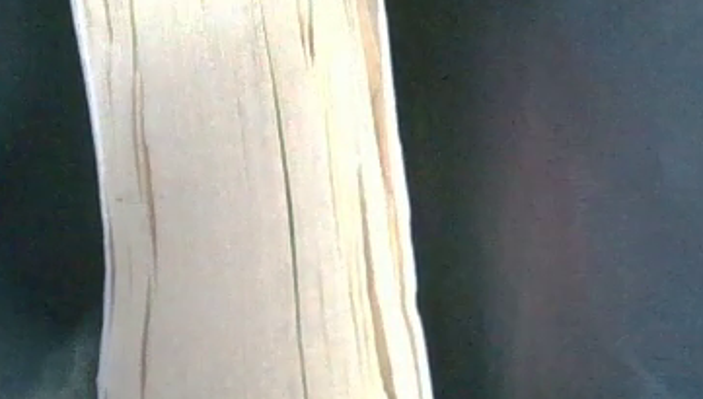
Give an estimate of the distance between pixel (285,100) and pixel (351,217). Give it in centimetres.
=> Close to 1.4 cm.
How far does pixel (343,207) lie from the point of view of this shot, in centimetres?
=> It's about 8.4 cm away.
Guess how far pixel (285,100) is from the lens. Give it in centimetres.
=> Roughly 8.7 cm from the viewpoint.
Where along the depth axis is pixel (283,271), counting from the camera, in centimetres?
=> Close to 8.1 cm.
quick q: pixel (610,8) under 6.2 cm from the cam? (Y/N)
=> N
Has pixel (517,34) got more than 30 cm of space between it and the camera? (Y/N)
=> N
